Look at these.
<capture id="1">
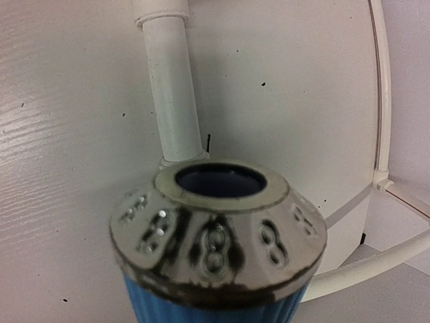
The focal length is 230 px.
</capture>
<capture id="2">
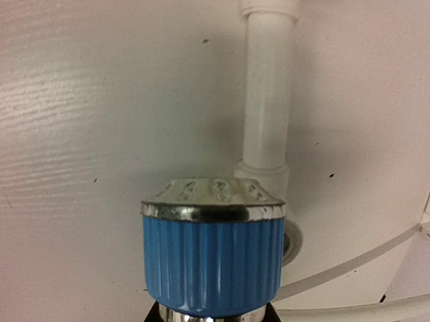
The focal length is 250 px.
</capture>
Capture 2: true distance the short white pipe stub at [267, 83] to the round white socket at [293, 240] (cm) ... 15
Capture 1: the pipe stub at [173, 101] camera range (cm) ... 14
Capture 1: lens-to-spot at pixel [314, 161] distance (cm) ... 26
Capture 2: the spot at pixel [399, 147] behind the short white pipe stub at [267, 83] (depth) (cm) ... 10
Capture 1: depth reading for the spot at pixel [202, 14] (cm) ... 15
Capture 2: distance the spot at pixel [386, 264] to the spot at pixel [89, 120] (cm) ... 48
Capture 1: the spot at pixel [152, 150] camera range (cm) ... 15
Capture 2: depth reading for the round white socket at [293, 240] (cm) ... 21
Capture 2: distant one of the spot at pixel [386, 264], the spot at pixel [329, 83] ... spot at pixel [386, 264]
